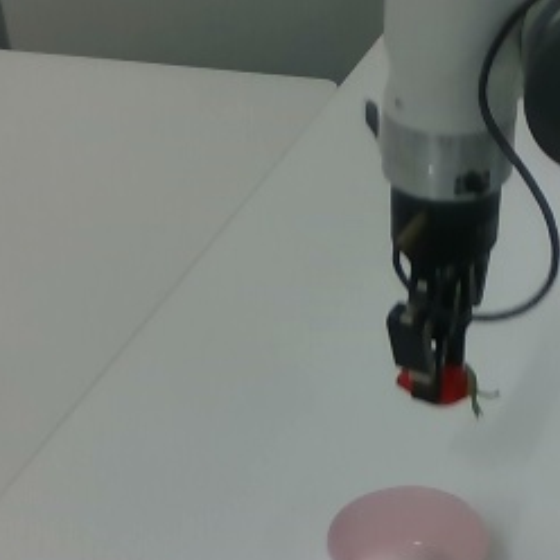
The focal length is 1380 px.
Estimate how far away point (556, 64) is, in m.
0.76
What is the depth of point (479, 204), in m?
0.90
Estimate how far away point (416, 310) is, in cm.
92.8
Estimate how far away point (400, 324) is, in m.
0.93
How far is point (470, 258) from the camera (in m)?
0.92
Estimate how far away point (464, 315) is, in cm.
100.6
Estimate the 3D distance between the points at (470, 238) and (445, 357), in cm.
14.9
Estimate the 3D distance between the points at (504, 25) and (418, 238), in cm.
15.6
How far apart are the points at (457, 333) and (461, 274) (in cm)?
6.3
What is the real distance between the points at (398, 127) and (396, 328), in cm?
13.8
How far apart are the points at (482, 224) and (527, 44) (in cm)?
13.7
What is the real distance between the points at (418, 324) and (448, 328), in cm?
4.8
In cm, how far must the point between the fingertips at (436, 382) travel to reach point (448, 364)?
2.1
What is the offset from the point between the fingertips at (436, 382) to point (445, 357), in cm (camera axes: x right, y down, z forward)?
0.8, -1.9, 1.0
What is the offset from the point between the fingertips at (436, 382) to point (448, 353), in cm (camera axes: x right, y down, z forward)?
0.9, -2.2, 0.6
